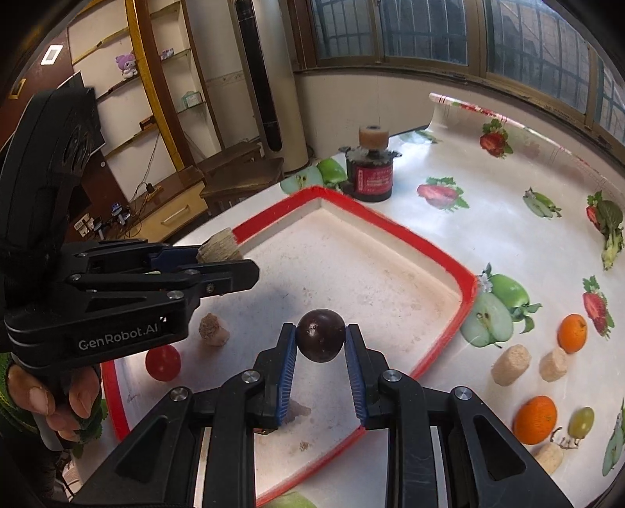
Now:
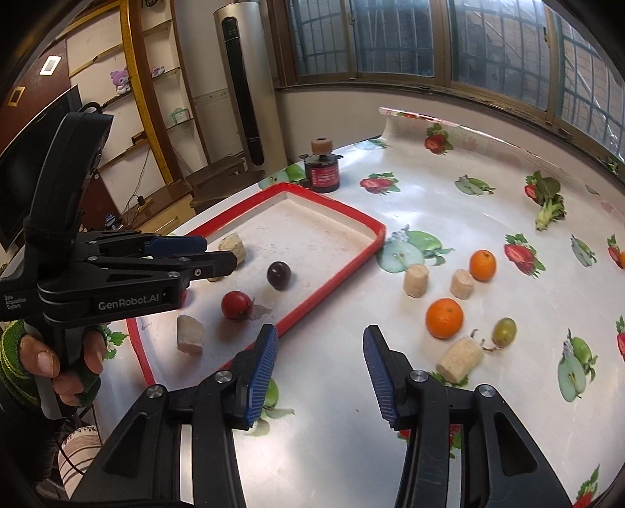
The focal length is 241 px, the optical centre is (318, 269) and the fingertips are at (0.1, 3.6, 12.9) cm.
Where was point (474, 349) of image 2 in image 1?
[558, 458]
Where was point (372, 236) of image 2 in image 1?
[454, 287]
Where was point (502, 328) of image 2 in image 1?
[582, 421]
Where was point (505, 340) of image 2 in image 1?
[581, 435]
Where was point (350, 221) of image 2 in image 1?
[421, 258]
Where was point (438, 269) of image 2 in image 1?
[527, 338]
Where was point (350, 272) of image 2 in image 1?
[433, 358]
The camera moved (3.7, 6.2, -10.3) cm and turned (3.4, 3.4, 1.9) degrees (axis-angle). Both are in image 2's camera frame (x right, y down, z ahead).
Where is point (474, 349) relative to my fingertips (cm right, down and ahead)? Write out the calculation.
Same point in image 1: (558, 458)
Lens distortion: too large to triangulate
Depth: about 15.9 cm
Right of the camera: about 12.7 cm
Down from the camera: about 6.5 cm
From the fingertips = (right, down, depth) - fingertips = (12.7, 6.5, 15.9) - (0.1, 3.6, 12.9) = (12.6, 2.9, 3.0) cm
Would closing now pinch that exact spot? no
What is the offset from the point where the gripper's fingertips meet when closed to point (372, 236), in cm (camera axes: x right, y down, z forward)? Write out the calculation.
Same point in image 1: (454, 287)
Lens distortion: too large to triangulate
Depth: about 29.2 cm
Right of the camera = (x - centre x) * depth / focal length = (372 - 318) * 29.2 / 241 = 6.5 cm
Down from the camera = (y - centre y) * depth / focal length = (236 - 269) * 29.2 / 241 = -4.0 cm
From the fingertips = (right, down, depth) - fingertips = (6.5, -4.0, 29.2) - (0.1, 3.6, 12.9) = (6.4, -7.6, 16.3) cm
Would closing now pinch that exact spot? no
